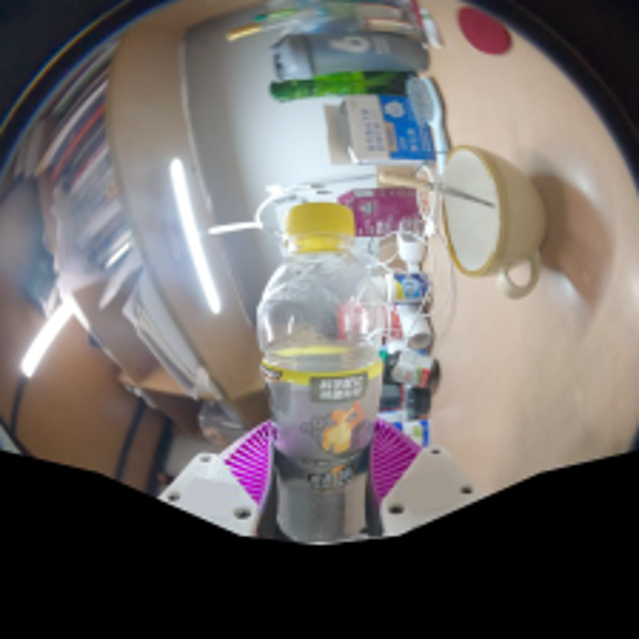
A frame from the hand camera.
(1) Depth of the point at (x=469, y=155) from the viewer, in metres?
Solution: That's 0.112 metres.
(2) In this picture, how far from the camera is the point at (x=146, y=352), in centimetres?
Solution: Roughly 68.2 centimetres.
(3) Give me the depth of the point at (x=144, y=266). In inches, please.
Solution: Estimated at 12.9 inches.
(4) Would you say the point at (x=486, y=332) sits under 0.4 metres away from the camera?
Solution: Yes.
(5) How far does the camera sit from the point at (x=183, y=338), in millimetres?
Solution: Roughly 428 millimetres.
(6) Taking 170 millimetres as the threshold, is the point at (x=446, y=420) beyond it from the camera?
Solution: Yes.
